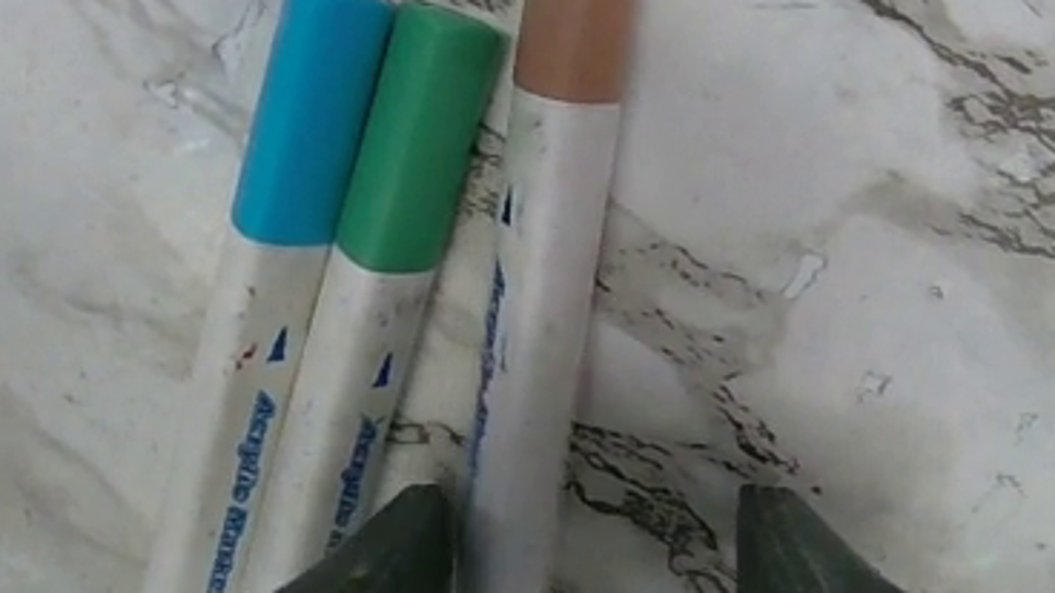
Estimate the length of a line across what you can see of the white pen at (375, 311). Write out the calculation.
Actual size ≈ 1.2 cm
Edge pixels: (320, 296), (420, 324)
Apparent size = √((420 - 320)² + (324 - 296)²) = 104 px
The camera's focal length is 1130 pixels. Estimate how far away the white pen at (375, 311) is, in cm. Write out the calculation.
Depth = focal length × actual size / apparent size = 1130 × 1.2 / 104 = 13.0 cm
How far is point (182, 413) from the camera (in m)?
0.15
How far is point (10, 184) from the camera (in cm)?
14.2
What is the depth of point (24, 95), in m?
0.14
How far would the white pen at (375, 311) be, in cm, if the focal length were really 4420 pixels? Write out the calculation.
Depth = focal length × actual size / apparent size = 4420 × 1.2 / 104 = 51.0 cm
